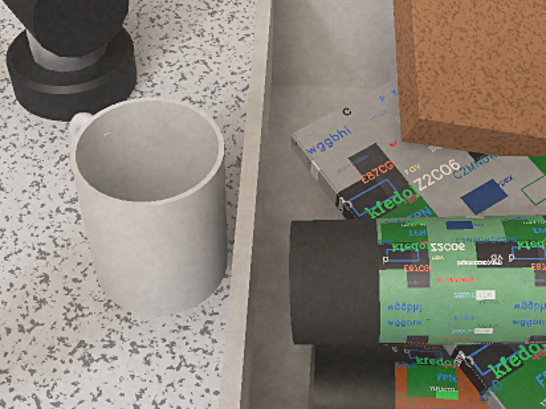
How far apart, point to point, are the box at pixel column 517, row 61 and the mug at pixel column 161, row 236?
Close to 0.217 m.

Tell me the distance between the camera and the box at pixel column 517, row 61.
I'd say 0.464 m.

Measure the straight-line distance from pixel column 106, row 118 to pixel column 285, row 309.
Roughly 0.158 m.

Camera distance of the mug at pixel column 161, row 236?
I'd say 0.455 m.

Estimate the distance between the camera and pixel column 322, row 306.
I'd estimate 0.376 m.

